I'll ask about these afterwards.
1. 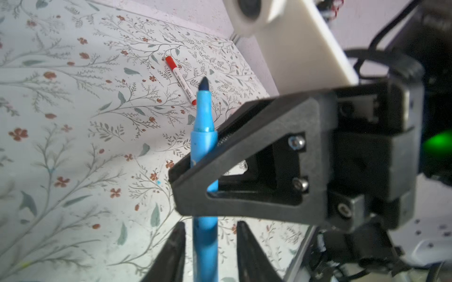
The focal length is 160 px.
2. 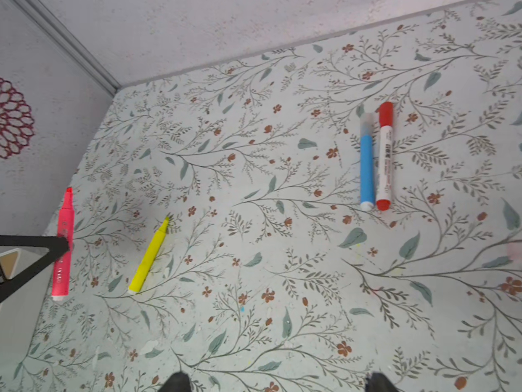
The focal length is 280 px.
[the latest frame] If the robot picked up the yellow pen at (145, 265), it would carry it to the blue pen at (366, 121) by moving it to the right in the frame.
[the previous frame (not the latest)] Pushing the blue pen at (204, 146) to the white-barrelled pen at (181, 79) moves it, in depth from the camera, farther
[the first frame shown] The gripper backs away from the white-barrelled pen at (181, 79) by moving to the right.
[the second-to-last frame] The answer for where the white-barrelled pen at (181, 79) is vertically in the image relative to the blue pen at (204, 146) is up.
